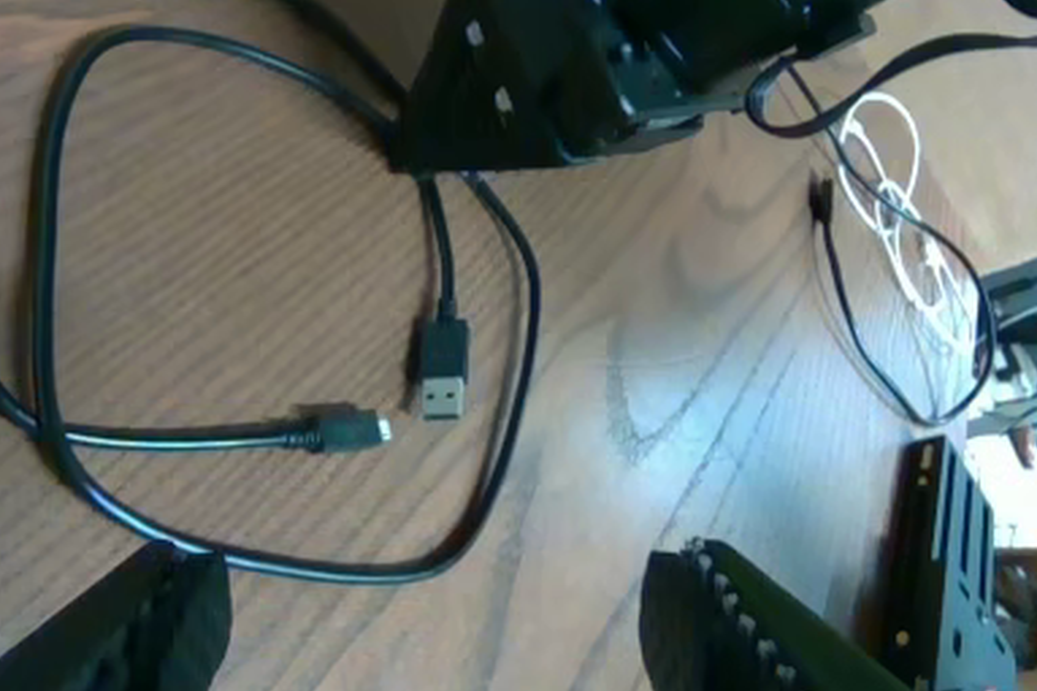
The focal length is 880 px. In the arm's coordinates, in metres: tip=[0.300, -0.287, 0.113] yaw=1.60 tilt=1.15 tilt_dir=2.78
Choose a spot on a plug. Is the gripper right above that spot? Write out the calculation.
Plug: at (442, 342)
Spot straight below the gripper: (32, 687)
Error right in the picture ≈ 0.097 m
Error up in the picture ≈ 0.107 m
Picture right, in the arm's axes = (cos(yaw), sin(yaw)) = (cos(1.60), sin(1.60)) = (-0.029, 1.000)
Picture up, in the arm's axes = (-sin(yaw), cos(yaw)) = (-1.000, -0.029)
Move = error right × picture right + error up × picture up = 0.097 × (-0.029, 1.000) + 0.107 × (-1.000, -0.029) = (-0.110, 0.094) m
New position = tip + move = (0.300, -0.287) + (-0.110, 0.094) = (0.190, -0.193) m
Distance to move = √((-0.110)² + 0.094²) = 0.145 m
Lined up (within 0.02 m)? 0.145 ≥ 0.02, so no
